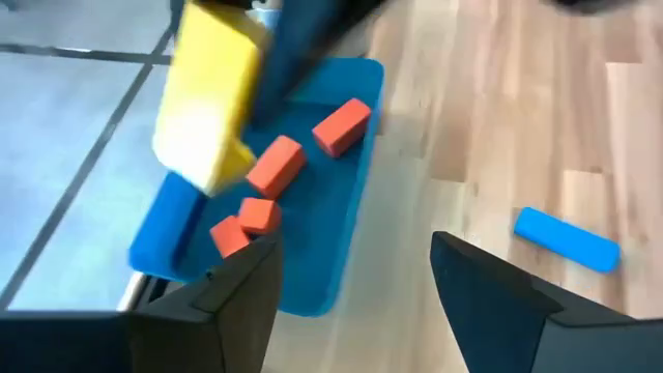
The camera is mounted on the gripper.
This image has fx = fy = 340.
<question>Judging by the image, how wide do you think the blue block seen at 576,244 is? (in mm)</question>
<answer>27 mm.</answer>
